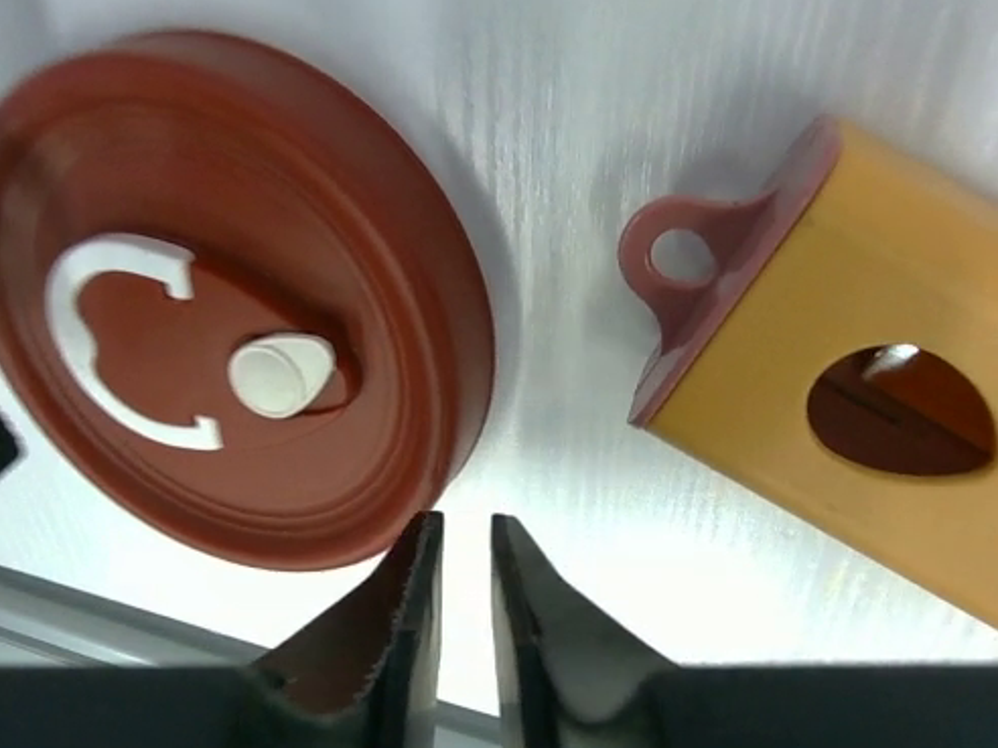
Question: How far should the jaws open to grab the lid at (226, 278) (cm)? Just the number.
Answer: 10.8

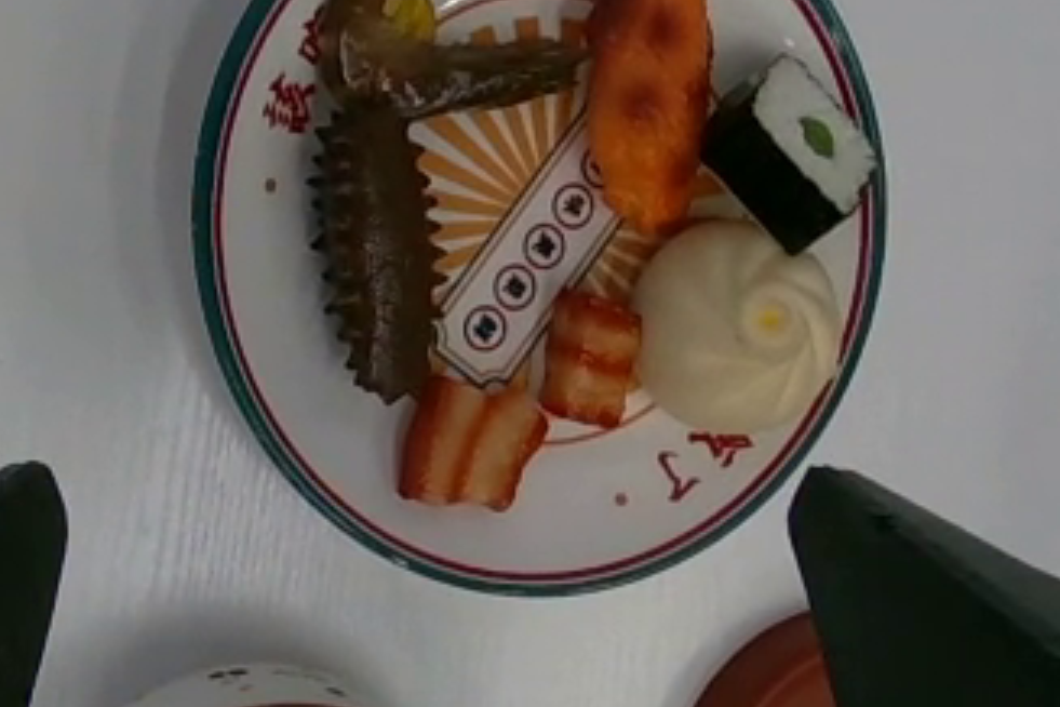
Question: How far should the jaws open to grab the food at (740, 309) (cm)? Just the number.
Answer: 5.4

